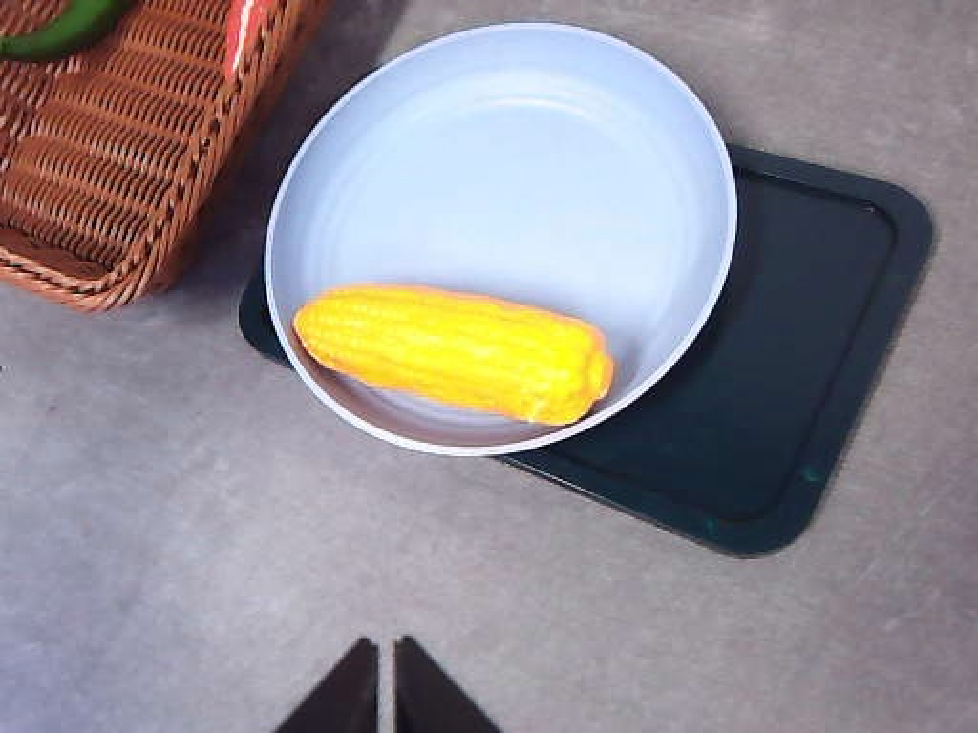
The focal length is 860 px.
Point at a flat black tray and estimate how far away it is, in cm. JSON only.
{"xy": [786, 363], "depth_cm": 34.1}
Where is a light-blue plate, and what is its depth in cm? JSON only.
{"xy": [522, 153], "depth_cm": 39.7}
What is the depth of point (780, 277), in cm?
35.1
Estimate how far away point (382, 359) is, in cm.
34.7
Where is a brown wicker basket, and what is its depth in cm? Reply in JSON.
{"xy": [44, 172], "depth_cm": 47.0}
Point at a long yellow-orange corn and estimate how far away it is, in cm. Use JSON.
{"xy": [451, 352], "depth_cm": 33.2}
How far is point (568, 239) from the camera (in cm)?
38.0
